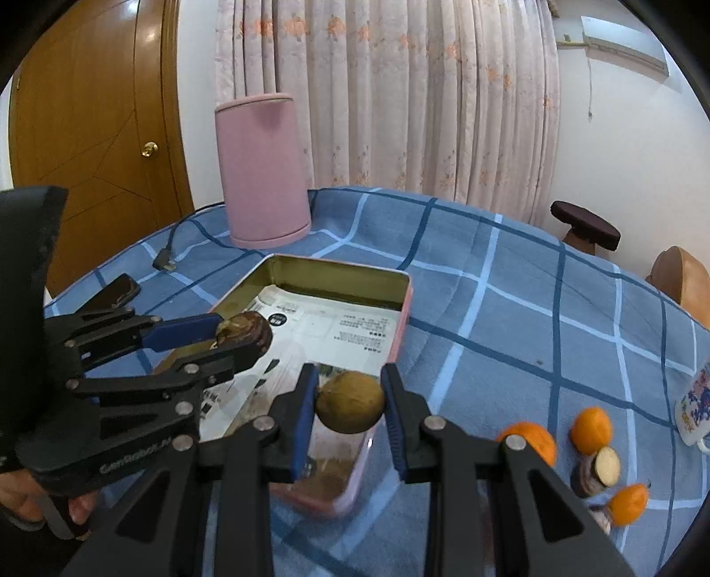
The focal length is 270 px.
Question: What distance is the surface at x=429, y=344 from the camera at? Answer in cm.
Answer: about 23 centimeters

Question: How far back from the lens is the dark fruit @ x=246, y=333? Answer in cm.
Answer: about 16 centimeters

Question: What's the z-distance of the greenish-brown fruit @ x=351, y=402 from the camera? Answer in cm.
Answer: about 10 centimeters

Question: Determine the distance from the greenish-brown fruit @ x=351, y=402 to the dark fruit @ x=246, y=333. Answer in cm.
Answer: about 9 centimeters

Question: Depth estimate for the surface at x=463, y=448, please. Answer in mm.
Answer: about 63 millimeters

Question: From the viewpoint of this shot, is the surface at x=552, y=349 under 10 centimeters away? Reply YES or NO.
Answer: NO

